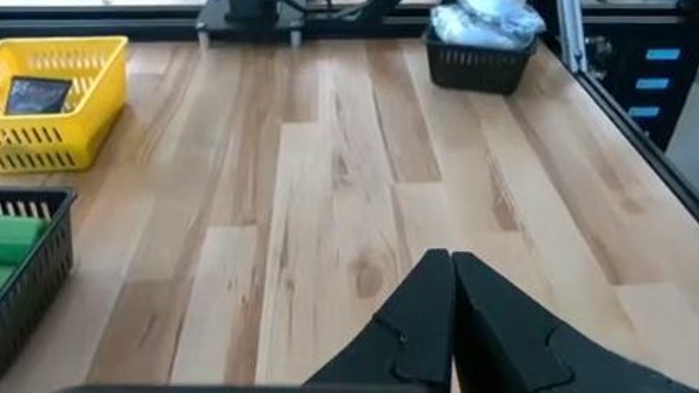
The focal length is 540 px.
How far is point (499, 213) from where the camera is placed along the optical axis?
0.396m

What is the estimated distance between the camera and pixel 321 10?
0.691 meters

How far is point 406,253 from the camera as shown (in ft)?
1.195

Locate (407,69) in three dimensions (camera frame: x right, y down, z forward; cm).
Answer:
(6.6, -14.3, 60.1)

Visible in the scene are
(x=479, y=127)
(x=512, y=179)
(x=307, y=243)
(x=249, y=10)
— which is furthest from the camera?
(x=249, y=10)

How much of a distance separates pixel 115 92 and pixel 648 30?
2.089 feet

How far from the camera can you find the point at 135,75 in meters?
0.594

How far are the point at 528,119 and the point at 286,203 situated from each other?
0.832 ft

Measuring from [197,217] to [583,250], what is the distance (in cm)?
27.4

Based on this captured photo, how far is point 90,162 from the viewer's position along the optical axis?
461 mm

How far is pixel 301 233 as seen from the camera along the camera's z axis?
0.383 m

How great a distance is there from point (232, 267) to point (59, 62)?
0.316 metres

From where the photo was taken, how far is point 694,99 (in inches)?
93.58

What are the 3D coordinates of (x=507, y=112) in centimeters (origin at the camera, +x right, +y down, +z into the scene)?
(15.6, -8.3, 52.0)

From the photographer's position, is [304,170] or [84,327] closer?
[84,327]

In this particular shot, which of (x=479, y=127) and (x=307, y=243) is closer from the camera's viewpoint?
(x=307, y=243)

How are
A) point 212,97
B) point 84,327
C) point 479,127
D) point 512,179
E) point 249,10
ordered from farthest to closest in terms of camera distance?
point 249,10 > point 212,97 > point 479,127 > point 512,179 > point 84,327

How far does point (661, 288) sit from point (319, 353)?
0.723 ft

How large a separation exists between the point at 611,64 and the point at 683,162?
1.579 metres

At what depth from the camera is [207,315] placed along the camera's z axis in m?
0.327

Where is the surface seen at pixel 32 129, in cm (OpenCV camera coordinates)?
(-23.2, -5.0, 41.7)

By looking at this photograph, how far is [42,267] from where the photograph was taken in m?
0.316

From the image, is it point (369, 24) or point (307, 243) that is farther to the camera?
point (369, 24)
